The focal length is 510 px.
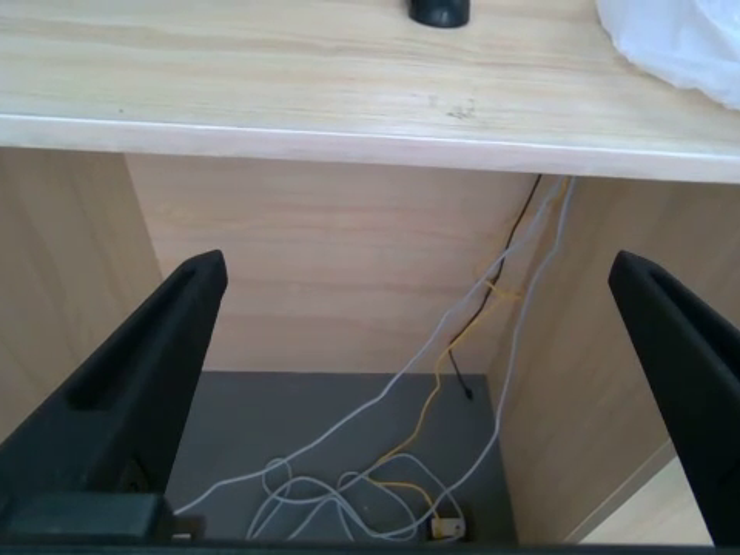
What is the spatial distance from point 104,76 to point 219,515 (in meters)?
1.02

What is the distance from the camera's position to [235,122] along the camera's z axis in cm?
26.0

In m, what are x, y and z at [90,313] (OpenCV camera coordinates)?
(-0.407, 0.053, 0.757)

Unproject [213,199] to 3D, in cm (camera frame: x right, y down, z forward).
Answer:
(-28.1, -14.0, 93.3)

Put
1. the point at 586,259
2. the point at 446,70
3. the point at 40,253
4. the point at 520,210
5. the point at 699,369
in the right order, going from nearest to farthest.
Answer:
the point at 699,369 → the point at 446,70 → the point at 40,253 → the point at 586,259 → the point at 520,210

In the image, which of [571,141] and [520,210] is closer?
[571,141]

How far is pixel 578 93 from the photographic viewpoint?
0.34 m

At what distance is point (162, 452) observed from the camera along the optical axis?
0.315 feet

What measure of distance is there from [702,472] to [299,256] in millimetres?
963

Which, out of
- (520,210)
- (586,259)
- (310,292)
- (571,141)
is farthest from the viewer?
(310,292)

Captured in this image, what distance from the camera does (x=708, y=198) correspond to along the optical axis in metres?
0.57

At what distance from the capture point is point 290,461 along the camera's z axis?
1159mm

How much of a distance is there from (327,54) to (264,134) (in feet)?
0.42

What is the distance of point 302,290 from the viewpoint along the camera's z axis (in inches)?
43.43

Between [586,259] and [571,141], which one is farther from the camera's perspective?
[586,259]

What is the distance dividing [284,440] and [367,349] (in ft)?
0.94

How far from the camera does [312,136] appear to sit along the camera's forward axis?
0.25 meters

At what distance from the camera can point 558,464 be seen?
90.7 centimetres

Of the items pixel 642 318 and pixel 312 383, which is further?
pixel 312 383

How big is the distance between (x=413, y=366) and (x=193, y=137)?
1.10 m

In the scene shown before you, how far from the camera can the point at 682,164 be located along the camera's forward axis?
0.941 ft

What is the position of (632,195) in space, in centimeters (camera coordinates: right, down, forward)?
(36.8, -11.5, 70.8)

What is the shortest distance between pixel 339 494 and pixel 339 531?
0.242 ft
